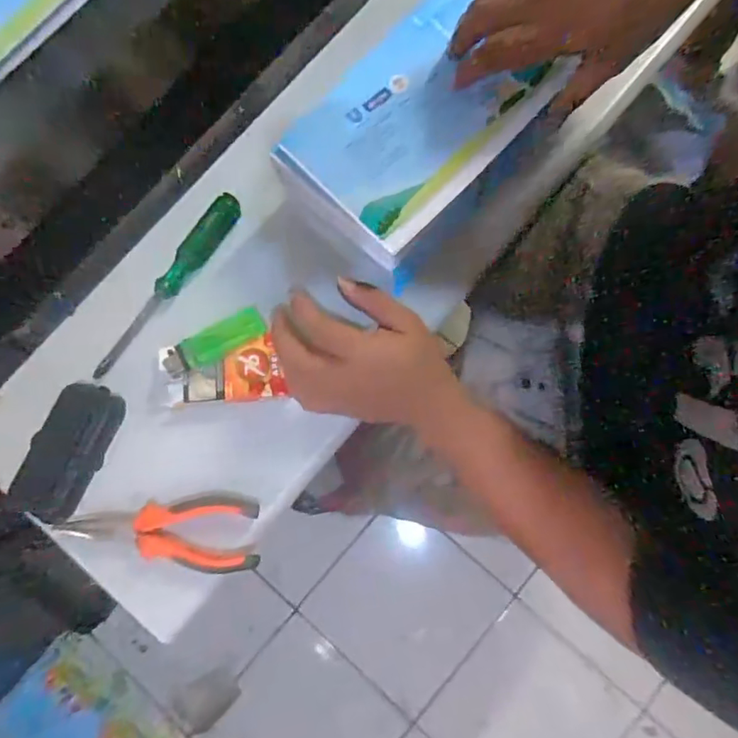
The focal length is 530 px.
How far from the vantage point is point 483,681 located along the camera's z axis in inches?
41.46

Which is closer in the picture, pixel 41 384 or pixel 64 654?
pixel 41 384

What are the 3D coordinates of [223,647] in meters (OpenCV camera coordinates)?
(-0.280, 0.537, 1.022)

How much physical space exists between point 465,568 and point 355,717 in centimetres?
35.0

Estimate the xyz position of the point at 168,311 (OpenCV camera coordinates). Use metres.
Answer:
(-0.172, -0.049, 0.455)

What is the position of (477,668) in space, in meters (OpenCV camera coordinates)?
(0.217, 0.600, 1.062)

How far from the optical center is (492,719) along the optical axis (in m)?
1.021

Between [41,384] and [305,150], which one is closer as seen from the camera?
[305,150]

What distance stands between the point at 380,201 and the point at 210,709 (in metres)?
1.045

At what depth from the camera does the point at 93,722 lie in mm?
1016

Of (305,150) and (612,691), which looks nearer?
(305,150)

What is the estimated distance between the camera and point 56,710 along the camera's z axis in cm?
100.1

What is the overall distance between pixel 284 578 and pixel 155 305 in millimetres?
786

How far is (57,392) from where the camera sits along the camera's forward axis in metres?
0.442

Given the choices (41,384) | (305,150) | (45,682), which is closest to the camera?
(305,150)

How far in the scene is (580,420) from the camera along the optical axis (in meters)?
0.497

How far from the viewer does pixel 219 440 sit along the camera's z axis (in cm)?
43.9

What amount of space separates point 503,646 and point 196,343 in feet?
3.264

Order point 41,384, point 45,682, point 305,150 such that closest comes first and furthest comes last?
point 305,150 → point 41,384 → point 45,682

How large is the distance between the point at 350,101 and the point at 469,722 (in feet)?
3.582

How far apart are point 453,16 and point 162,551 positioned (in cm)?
46.6

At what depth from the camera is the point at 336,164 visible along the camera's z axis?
38.0 cm

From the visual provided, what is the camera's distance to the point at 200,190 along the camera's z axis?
472 millimetres
